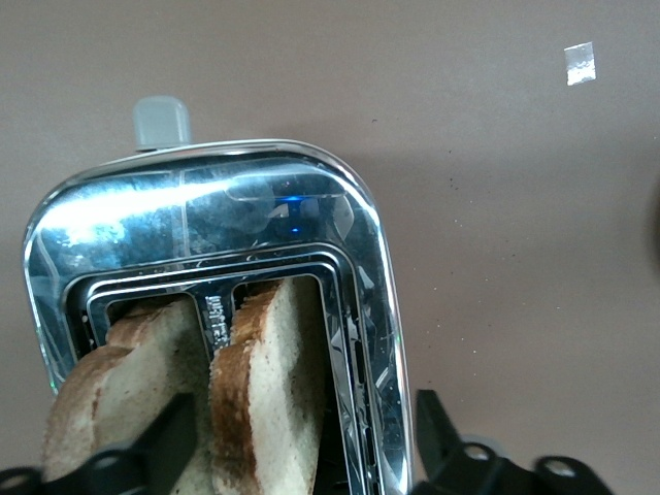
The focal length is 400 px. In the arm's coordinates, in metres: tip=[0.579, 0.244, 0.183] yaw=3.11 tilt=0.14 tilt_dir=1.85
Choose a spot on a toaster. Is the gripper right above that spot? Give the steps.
Toaster: at (202, 222)
Going straight down, the gripper lands at: (308, 376)
Offset right in the image: about -0.038 m
Offset up in the image: about 0.075 m
Image right, in the arm's axes = (cos(yaw), sin(yaw)) = (cos(3.11), sin(3.11)) = (-1.000, 0.032)
Image up, in the arm's axes = (-sin(yaw), cos(yaw)) = (-0.032, -1.000)
Move = offset right * image right + offset up * image up = -0.038 * (-1.000, 0.032) + 0.075 * (-0.032, -1.000) = (0.036, -0.076) m
Goal = tip + move = (0.579, 0.244) + (0.036, -0.076) = (0.615, 0.168) m
Length of the move = sqrt(0.036^2 + (-0.076)^2) = 0.084 m
Lined up (within 0.02 m)? 0.084 >= 0.02, so no
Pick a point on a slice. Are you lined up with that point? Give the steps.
Slice: at (266, 376)
Going straight down, the gripper lands at: (308, 376)
Offset right in the image: about -0.016 m
Offset up in the image: about 0.019 m
Image right, in the arm's axes = (cos(yaw), sin(yaw)) = (cos(3.11), sin(3.11)) = (-1.000, 0.032)
Image up, in the arm's axes = (-sin(yaw), cos(yaw)) = (-0.032, -1.000)
Move = offset right * image right + offset up * image up = -0.016 * (-1.000, 0.032) + 0.019 * (-0.032, -1.000) = (0.015, -0.020) m
Goal = tip + move = (0.579, 0.244) + (0.015, -0.020) = (0.594, 0.224) m
Length of the move = sqrt(0.015^2 + (-0.020)^2) = 0.025 m
Lined up (within 0.02 m)? 0.025 >= 0.02, so no
